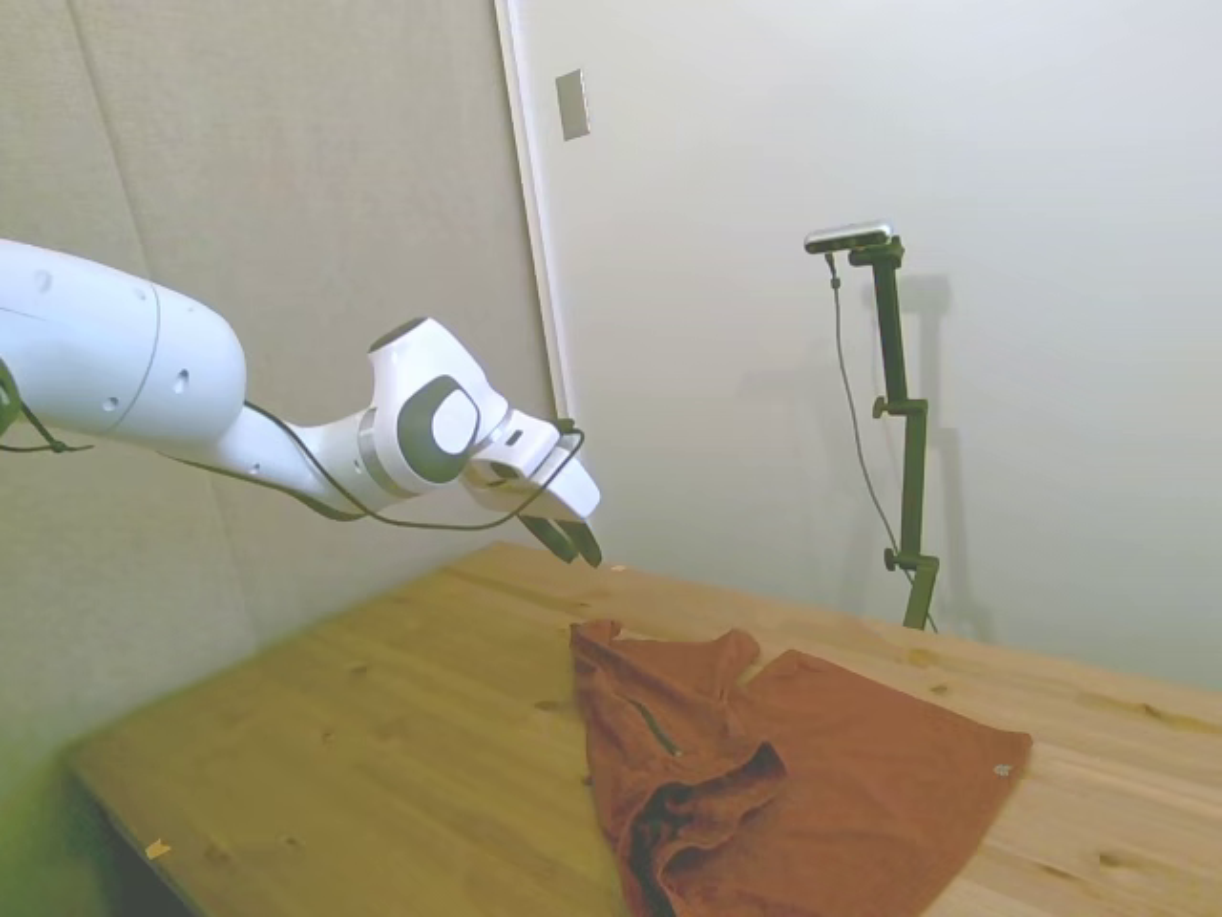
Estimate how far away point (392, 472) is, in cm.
68.7
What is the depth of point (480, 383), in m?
0.771
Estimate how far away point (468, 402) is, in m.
0.730
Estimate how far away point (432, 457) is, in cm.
68.1
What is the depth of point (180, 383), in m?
0.500
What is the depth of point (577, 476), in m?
0.784
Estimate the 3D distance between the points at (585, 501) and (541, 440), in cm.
7.9
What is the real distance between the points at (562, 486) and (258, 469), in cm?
28.0
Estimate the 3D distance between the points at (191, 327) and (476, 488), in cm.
43.0
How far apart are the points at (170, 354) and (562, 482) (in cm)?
37.8
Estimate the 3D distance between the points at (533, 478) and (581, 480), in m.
0.051
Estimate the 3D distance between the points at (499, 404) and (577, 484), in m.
0.117
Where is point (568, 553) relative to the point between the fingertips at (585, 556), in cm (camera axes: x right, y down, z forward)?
-2.1, -0.4, 0.5
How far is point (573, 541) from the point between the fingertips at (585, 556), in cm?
5.4
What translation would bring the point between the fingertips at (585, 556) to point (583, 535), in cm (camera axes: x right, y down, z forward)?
-0.1, -3.0, -4.5
